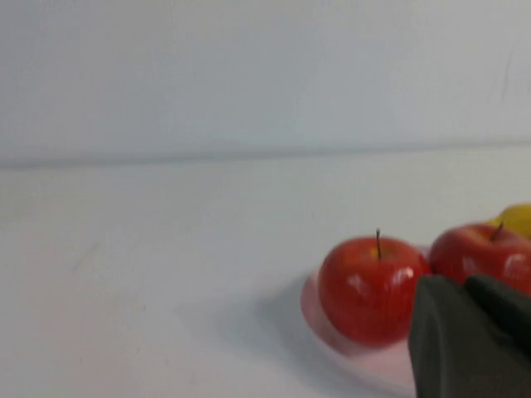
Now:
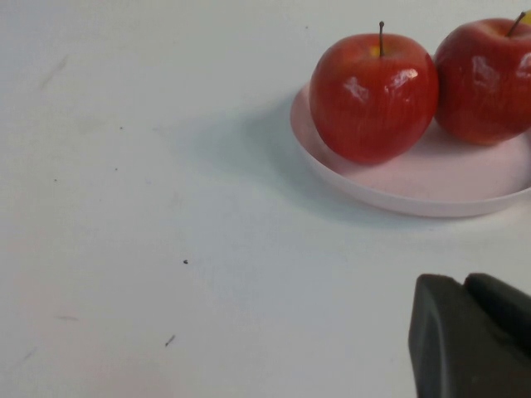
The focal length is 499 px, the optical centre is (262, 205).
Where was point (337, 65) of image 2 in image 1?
[342, 262]
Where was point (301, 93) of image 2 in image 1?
[311, 277]
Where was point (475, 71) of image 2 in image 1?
[465, 270]
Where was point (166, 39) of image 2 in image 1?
[190, 220]
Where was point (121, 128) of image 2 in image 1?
[145, 306]
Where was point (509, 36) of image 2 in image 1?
[493, 241]
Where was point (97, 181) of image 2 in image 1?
[120, 360]
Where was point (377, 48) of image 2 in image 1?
[375, 251]
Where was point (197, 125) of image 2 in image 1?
[215, 304]
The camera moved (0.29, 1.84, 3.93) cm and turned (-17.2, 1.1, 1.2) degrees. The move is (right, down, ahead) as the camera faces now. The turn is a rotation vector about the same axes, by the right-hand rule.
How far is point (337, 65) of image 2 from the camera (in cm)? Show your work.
In image 1: (342, 262)
Lens distortion: small
Without the rotation = (342, 262) rotated by (17.2, -1.1, -1.2) degrees = (333, 109)
Disparity in y = 109 - 65 = 44 px
Pixels from centre = 109 - 205 = -96 px
Depth = (focal length * move down - pixels from centre * move ahead) / disparity = (499 * 1.84 - (-96) * 3.93) / 44 = (918.16 - (-377.28)) / 44 = 1295.44 / 44 = 29.4 cm
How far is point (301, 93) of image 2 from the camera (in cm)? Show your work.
In image 1: (311, 277)
Lens distortion: small
Without the rotation = (311, 277) rotated by (17.2, -1.1, -1.2) degrees = (301, 125)
Disparity in y = 125 - 93 = 32 px
Pixels from centre = 125 - 205 = -80 px
Depth = (focal length * move down - pixels from centre * move ahead) / disparity = (499 * 1.84 - (-80) * 3.93) / 32 = (918.16 - (-314.4)) / 32 = 1232.56 / 32 = 38.5 cm
